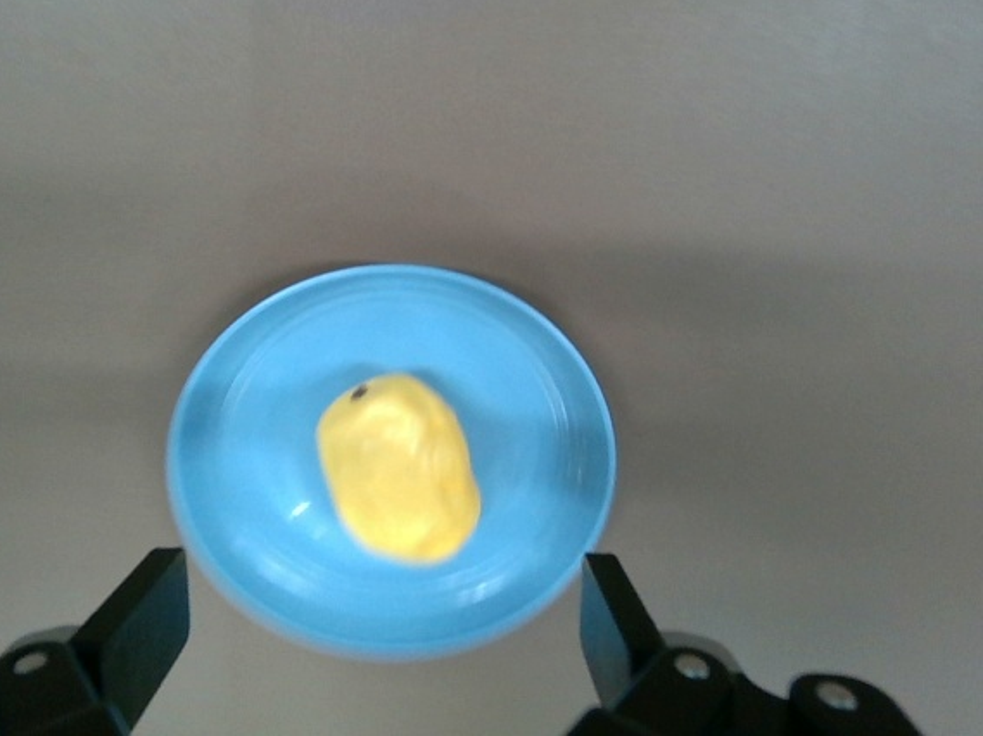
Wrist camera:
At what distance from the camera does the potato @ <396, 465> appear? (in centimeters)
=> Maybe 26.2 centimeters.
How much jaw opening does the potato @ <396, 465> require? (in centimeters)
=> About 5.9 centimeters, judging by the image.
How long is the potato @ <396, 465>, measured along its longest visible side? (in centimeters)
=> That's around 8.5 centimeters.
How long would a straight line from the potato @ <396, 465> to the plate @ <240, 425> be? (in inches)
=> They're about 3.2 inches apart.
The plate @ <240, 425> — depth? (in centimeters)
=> I'd say 29.9 centimeters.
